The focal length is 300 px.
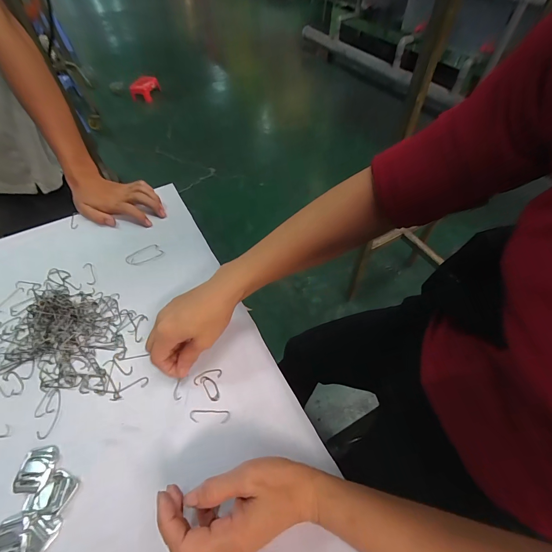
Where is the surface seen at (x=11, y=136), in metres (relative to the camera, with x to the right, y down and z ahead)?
(-0.547, -0.289, 0.617)

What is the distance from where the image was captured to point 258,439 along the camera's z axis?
31.2cm

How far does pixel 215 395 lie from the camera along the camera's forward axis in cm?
34.1

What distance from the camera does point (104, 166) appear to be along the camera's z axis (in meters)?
1.416

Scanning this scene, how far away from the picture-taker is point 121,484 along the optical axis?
28.9 cm

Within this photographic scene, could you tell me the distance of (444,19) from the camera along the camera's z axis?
60.5 centimetres

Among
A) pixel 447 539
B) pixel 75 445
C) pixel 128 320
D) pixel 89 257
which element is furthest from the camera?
pixel 89 257

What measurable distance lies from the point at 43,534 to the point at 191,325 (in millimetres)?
224

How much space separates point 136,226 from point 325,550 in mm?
491

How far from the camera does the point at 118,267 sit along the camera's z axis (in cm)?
44.8

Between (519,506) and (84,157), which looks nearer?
(519,506)

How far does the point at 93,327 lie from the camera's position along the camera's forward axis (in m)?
0.389

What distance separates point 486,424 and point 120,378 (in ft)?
1.306

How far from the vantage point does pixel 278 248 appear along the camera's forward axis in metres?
0.327

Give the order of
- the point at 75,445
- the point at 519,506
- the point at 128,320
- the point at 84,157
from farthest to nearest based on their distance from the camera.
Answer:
the point at 84,157
the point at 128,320
the point at 75,445
the point at 519,506

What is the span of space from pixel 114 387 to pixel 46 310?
151 millimetres

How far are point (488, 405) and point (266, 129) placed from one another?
8.814ft

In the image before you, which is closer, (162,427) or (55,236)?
(162,427)

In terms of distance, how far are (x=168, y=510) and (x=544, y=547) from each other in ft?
0.915

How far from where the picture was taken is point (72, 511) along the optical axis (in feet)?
0.918

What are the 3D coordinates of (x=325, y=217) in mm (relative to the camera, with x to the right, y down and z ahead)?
(55, -64, 326)

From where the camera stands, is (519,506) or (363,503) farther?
(519,506)

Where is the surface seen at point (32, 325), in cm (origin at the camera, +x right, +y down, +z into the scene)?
(-31.8, 6.4, 38.8)
